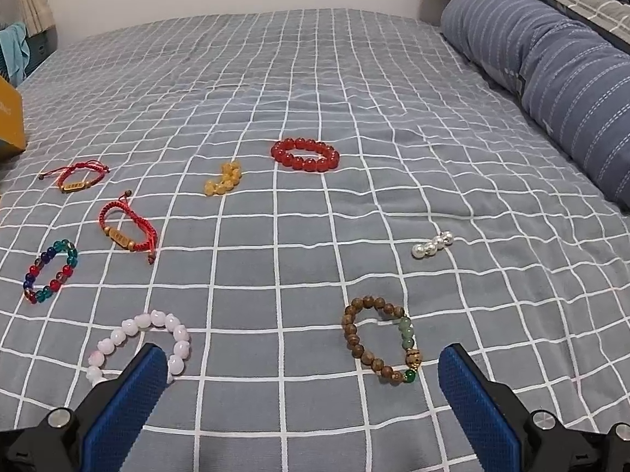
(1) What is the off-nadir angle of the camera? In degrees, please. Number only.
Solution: 46
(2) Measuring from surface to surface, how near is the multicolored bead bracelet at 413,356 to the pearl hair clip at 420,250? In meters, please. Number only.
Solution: 0.057
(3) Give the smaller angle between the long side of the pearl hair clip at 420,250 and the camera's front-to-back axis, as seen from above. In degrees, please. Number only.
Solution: 58
